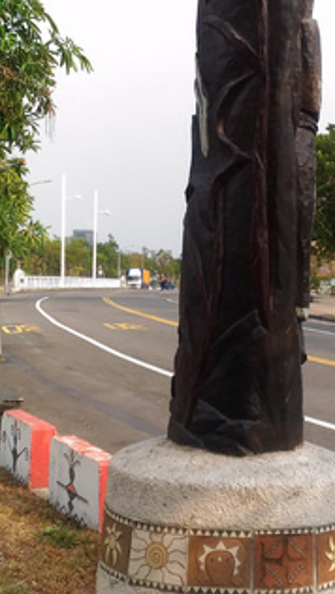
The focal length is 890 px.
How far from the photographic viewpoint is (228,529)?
3.79 meters

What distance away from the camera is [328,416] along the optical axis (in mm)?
13159

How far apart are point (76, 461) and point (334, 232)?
90.9ft

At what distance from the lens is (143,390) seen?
52.5ft

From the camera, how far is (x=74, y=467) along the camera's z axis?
748 cm

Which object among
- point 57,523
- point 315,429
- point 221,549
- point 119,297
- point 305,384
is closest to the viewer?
point 221,549

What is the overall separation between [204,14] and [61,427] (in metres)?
9.04

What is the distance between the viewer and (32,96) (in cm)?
1309

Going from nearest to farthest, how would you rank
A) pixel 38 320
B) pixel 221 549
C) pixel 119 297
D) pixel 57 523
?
pixel 221 549 → pixel 57 523 → pixel 38 320 → pixel 119 297

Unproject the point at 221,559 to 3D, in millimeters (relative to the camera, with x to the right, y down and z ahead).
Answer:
(226, 1095, 3767)

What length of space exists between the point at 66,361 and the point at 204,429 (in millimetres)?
16296

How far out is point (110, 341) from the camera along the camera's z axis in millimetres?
24543

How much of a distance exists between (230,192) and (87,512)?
3.93 m

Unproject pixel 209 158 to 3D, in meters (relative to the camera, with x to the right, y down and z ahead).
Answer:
(0.20, -0.66, 4.19)

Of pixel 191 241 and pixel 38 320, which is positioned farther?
pixel 38 320

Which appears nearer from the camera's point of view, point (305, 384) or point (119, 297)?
point (305, 384)

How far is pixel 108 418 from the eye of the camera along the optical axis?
1331 centimetres

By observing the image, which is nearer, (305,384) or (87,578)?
(87,578)

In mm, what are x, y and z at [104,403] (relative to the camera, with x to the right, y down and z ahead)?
(-1019, 1726, 14698)

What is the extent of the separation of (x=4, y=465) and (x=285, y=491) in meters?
6.12

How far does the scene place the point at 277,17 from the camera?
4.07 metres

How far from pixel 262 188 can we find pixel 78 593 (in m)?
3.20

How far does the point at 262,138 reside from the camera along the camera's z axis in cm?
405
